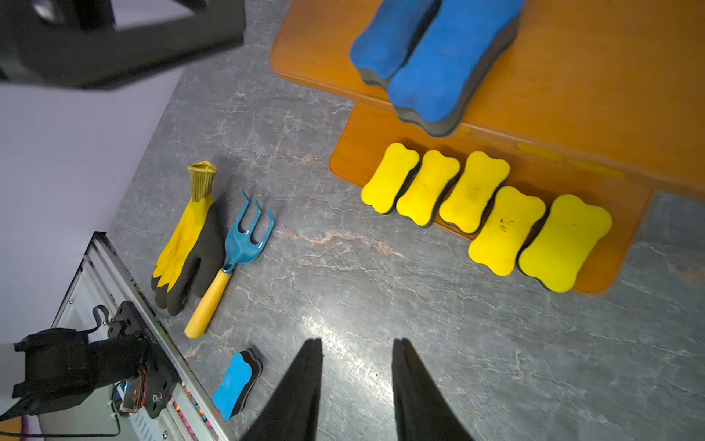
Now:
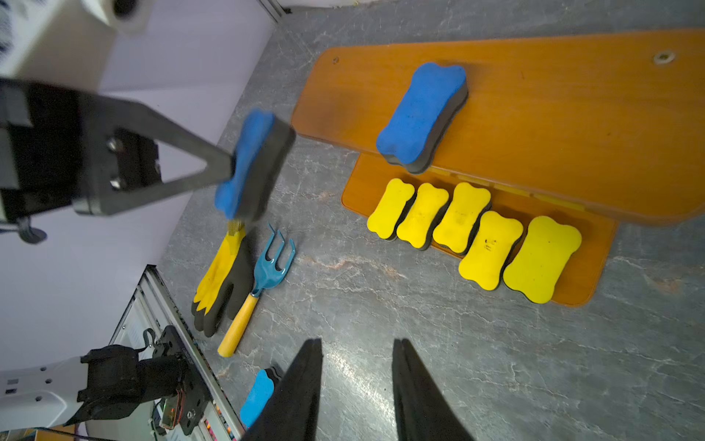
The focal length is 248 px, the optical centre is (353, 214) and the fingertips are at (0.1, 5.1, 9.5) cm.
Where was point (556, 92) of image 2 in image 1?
[658, 28]
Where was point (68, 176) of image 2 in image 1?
out of view
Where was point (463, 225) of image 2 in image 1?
[476, 201]
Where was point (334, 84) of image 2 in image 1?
[328, 8]
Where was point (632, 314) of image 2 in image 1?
[650, 304]
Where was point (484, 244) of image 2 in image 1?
[499, 225]
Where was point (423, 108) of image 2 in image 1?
[460, 44]
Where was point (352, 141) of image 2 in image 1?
[355, 88]
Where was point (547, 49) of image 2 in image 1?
out of view
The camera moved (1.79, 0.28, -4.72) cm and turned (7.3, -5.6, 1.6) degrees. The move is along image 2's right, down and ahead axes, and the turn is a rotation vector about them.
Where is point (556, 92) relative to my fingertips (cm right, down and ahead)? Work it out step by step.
In image 1: (658, 28)
Lens distortion: small
With the camera's turn undone = (658, 28) rotated by (-7.3, 5.6, -1.6) degrees = (688, 45)
Parallax in x = 688 - 556 = 132 px
Pixels from centre = 688 - 353 = 335 px
Depth = (focal length × move right - pixels from centre × move ahead) / parallax = (248 × 1.79 - 335 × (-4.72)) / 132 = (443.92 - (-1581.2)) / 132 = 2025.12 / 132 = 15.3 cm
Right of the camera ≈ 12.6 cm
Down from the camera ≈ -7.1 cm
Offset = (right, down, depth) - fingertips = (12.6, -7.1, 15.3) - (0.1, 5.1, 9.5) = (12.5, -12.2, 5.8) cm
Would the fingertips close on that exact spot? no
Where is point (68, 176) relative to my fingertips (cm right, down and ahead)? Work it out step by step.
In image 1: out of view, so can't triangulate
Depth by eye ≈ 13.0 cm
Right of the camera ≈ -15.0 cm
Down from the camera ≈ -1.8 cm
Offset = (right, down, depth) - fingertips = (-15.0, -1.8, 13.0) - (0.1, 5.1, 9.5) = (-15.1, -6.9, 3.5) cm
Would the fingertips close on that exact spot? no
